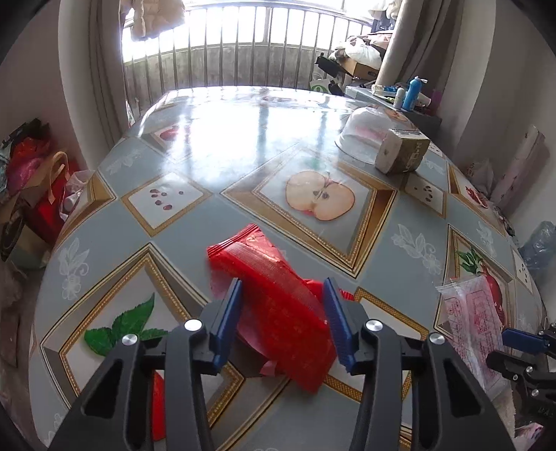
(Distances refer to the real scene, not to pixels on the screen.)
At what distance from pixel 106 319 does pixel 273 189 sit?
17.3 centimetres

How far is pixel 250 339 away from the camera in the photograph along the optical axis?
10.5 centimetres

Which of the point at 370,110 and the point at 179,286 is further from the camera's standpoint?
the point at 370,110

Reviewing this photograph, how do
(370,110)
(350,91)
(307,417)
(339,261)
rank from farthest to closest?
(350,91) > (370,110) > (339,261) > (307,417)

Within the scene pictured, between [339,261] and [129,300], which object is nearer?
[129,300]

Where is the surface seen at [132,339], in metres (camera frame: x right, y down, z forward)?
(-0.055, 0.042, 0.061)

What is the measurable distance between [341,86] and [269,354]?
189.9 cm

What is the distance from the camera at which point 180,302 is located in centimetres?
11.9

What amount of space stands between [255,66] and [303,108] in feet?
6.216

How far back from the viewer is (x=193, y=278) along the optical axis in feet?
0.431

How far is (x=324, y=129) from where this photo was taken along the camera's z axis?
0.305 meters

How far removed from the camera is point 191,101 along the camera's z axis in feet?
1.233

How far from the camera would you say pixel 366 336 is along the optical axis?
0.069 meters

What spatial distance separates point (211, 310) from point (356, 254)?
11.5cm

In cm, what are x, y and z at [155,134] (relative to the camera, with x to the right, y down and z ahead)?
(-17.8, -13.5, 26.5)

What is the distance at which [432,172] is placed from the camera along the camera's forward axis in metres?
0.269

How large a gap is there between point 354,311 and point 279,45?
227.7cm

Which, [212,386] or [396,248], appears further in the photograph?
[396,248]

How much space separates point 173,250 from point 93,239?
0.082 m

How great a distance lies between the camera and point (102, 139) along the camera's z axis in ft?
2.750

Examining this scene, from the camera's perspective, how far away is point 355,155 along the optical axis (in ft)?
0.856

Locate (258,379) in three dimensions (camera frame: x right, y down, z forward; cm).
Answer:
(-1.1, 8.2, 9.6)

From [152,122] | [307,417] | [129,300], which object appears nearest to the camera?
[307,417]
